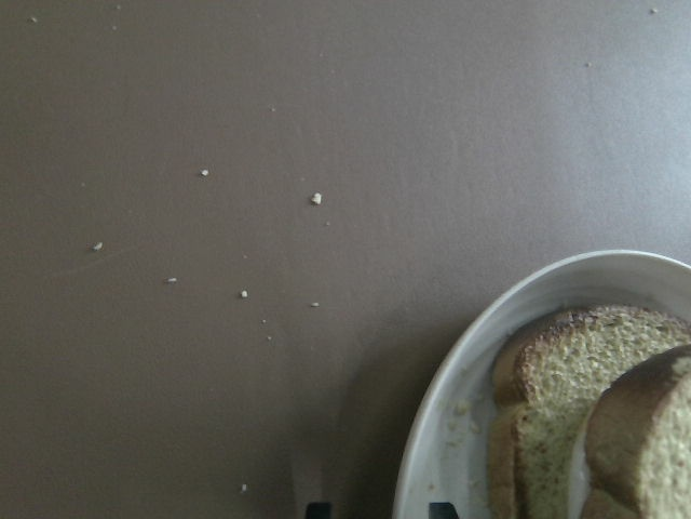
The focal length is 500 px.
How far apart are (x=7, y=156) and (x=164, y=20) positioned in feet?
0.234

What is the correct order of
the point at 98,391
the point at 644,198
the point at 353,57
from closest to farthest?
the point at 98,391, the point at 353,57, the point at 644,198

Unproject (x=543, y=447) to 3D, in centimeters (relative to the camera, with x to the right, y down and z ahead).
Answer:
(6.8, 6.4, 17.3)

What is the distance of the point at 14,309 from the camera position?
150 millimetres

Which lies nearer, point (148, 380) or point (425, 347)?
point (148, 380)

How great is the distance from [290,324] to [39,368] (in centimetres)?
7.8

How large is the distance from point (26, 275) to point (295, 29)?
5.10 inches

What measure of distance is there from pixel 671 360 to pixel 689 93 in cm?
17.7

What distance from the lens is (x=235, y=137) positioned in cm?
18.1

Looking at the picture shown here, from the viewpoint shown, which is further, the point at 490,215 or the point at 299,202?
the point at 490,215

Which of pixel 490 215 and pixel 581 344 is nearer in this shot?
pixel 581 344

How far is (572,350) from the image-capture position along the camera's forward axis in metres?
0.184

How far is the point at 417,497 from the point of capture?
0.551ft

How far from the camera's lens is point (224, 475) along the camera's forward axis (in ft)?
0.528

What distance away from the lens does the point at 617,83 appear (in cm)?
24.6

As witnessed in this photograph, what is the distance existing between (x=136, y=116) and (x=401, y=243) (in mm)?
105

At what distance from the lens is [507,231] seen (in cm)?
21.0

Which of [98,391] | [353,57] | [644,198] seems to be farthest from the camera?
[644,198]

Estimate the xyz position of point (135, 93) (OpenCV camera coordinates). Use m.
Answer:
(-0.072, -0.058, 0.172)

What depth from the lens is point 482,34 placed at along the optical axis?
0.735 feet

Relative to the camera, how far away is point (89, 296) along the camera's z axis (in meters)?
0.157

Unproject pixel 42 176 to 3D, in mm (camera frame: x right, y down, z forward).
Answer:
(-96, -27, 159)

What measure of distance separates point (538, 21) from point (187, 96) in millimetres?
167
